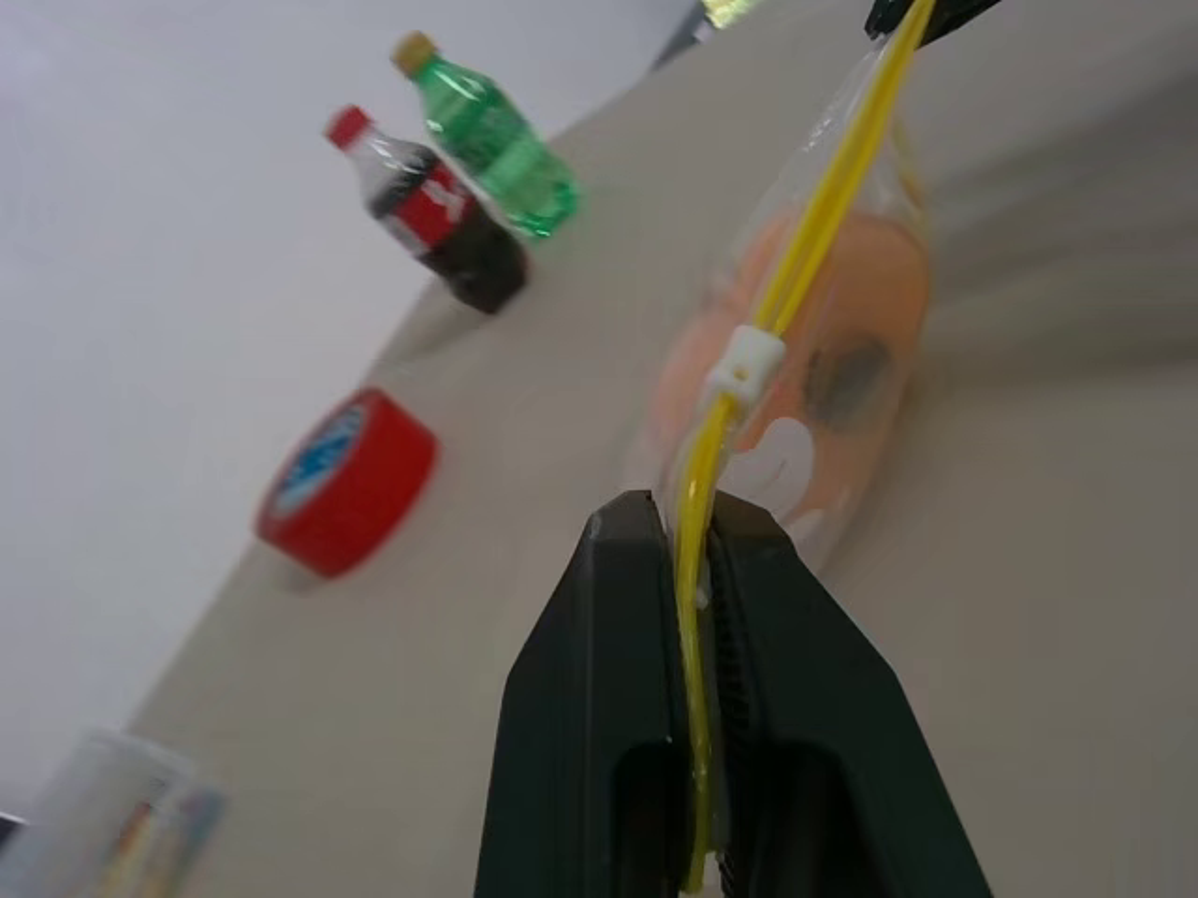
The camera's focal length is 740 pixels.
estimated width of the red tape roll at pixel (350, 481)	9.7 cm
distance camera to the red tape roll at pixel (350, 481)	38.5 cm
